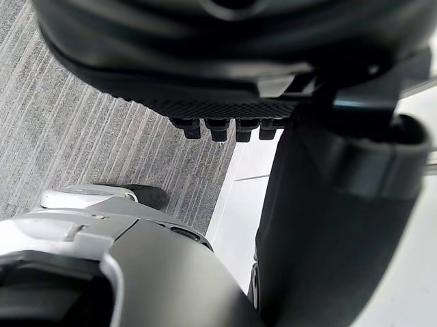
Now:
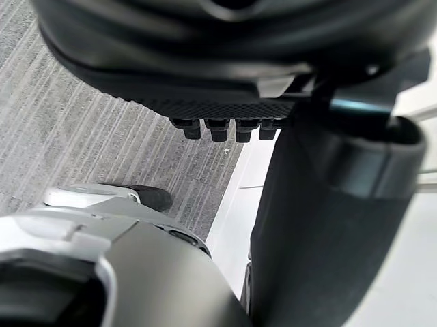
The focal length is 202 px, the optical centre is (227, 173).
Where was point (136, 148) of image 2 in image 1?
[128, 146]
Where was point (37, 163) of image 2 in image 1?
[30, 168]
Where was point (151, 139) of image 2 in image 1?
[143, 135]
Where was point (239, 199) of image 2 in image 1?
[235, 191]
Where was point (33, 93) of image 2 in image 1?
[20, 97]
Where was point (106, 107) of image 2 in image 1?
[94, 106]
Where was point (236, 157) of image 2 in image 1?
[231, 148]
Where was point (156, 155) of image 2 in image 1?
[149, 152]
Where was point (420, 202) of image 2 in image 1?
hidden
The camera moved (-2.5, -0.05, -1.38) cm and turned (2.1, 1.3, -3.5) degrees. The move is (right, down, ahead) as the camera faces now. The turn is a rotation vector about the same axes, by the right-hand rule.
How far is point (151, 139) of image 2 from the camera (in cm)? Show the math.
Match in image 1: (143, 135)
Lens distortion: small
Without the rotation = (143, 135) rotated by (-2.1, -1.3, 3.5) degrees = (140, 137)
Parallax in x = 140 − 151 = -11 px
Pixels from centre = 140 − 227 = -87 px
Depth = (focal length × move right − pixels from centre × move ahead) ÷ parallax = (202 × (-2.5) − (-87) × (-1.38)) ÷ (-11) = (-505 − 120.06) ÷ (-11) = -625.06 ÷ (-11) = 56.8 cm
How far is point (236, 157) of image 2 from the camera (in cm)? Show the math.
Match in image 1: (231, 148)
Lens distortion: small
Without the rotation = (231, 148) rotated by (-2.1, -1.3, 3.5) degrees = (228, 156)
Parallax in x = 228 − 236 = -8 px, too small to triangulate
Depth by eye ≈ 66.0 cm
